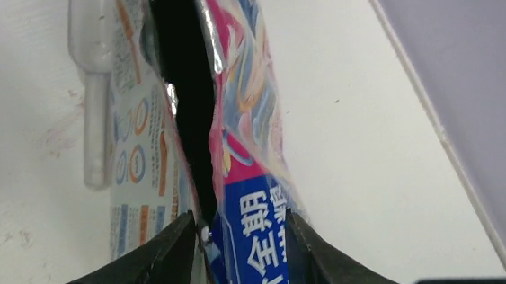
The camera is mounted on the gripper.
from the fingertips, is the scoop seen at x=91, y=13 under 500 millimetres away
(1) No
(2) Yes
2
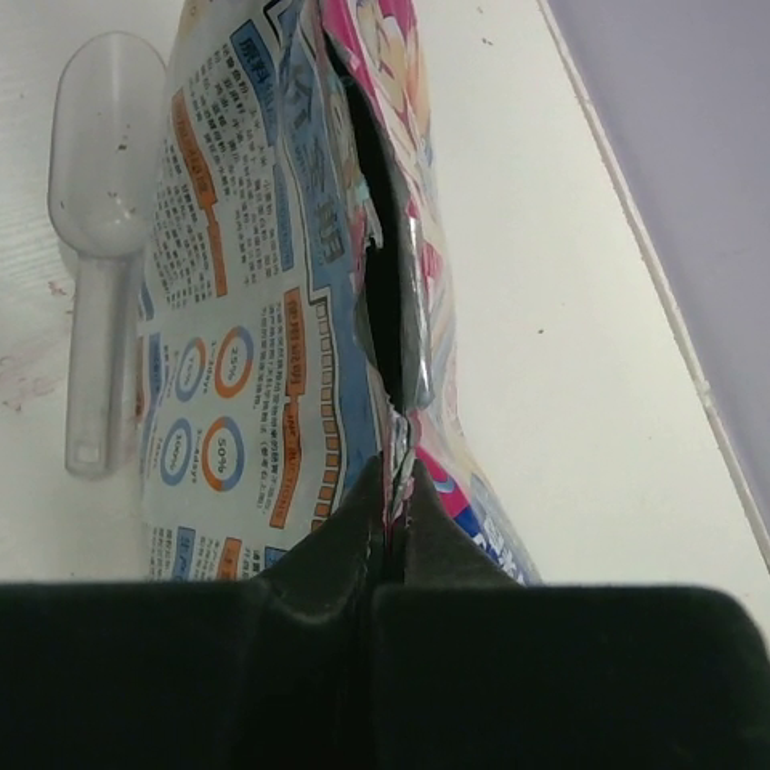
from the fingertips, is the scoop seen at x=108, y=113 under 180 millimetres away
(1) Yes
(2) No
2
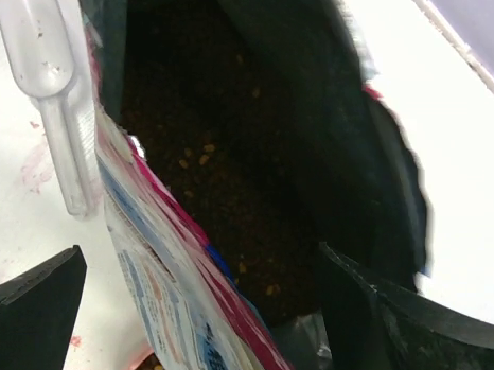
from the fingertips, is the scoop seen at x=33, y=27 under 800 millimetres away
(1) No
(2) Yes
2
